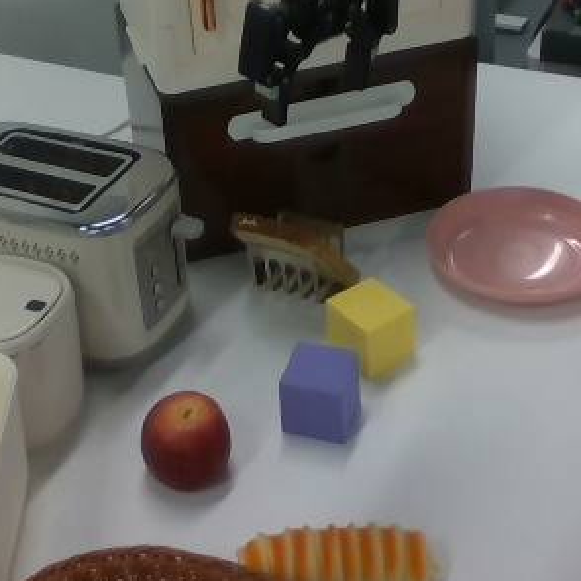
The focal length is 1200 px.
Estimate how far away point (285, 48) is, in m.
0.905
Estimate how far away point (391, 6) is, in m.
0.952
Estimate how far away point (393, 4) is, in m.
0.952
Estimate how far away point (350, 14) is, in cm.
91.4
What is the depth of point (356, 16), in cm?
91.6
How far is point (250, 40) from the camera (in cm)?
88.7
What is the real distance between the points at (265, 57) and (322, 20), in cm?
5.3
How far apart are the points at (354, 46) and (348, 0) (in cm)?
6.8
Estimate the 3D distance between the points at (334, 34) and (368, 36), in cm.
4.0
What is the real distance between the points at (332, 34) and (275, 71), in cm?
5.7
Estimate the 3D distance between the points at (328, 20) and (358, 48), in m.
0.079
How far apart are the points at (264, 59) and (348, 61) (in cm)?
12.5
